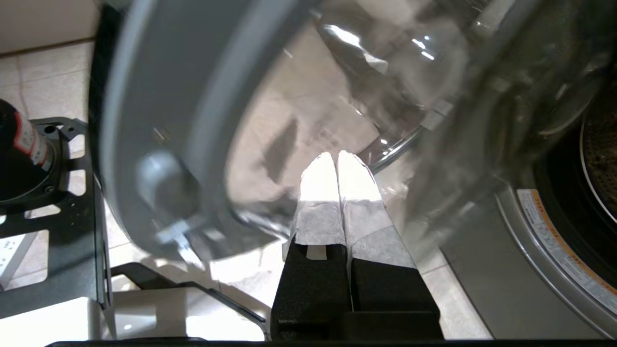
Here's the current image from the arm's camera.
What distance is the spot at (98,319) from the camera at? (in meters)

approximately 0.31 meters

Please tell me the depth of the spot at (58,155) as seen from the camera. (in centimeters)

approximately 36 centimeters

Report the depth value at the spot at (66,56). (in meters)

approximately 1.15 meters

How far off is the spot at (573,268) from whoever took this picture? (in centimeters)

approximately 48 centimeters

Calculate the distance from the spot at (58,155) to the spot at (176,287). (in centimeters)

approximately 35 centimeters

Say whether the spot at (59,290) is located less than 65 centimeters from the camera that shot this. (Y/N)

Y

